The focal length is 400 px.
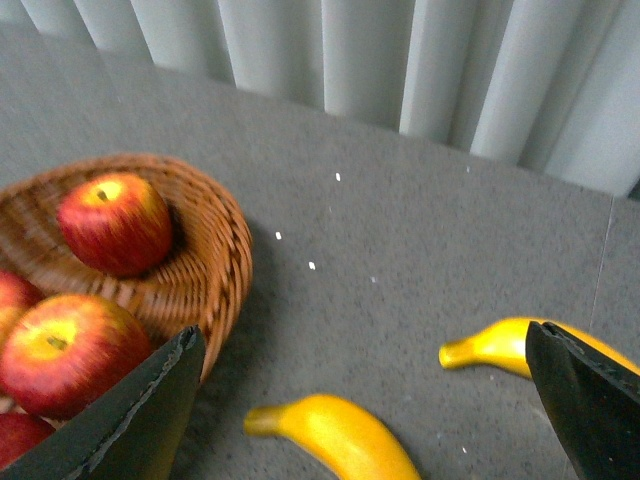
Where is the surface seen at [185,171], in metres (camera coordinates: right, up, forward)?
(-0.107, 0.058, 0.315)

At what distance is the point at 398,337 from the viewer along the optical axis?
0.284 metres

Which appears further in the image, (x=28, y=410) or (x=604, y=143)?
(x=604, y=143)

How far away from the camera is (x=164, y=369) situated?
8.1 centimetres

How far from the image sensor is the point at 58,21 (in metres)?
0.652

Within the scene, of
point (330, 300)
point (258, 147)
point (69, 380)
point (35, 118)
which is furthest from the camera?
point (35, 118)

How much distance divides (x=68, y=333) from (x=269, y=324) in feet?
0.435

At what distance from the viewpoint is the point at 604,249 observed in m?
0.325

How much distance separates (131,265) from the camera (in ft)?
0.960

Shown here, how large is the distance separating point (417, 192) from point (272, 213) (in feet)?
0.461

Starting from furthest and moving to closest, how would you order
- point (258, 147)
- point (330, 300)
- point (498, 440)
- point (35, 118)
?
point (35, 118)
point (258, 147)
point (330, 300)
point (498, 440)

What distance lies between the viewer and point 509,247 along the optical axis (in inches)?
13.06

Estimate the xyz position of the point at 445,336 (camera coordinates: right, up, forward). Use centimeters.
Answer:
(8.9, -6.5, 28.2)

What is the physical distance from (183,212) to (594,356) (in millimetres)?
289

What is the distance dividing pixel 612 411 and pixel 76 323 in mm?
226

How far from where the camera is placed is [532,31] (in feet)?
1.066

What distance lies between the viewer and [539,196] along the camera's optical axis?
37.1 cm

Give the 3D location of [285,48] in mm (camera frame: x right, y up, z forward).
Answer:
(-43, 238, 479)

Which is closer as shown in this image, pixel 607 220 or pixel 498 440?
pixel 498 440

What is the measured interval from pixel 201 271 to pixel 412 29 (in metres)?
0.291

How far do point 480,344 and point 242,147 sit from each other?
326 mm

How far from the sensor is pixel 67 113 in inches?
21.06

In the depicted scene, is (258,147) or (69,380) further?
(258,147)
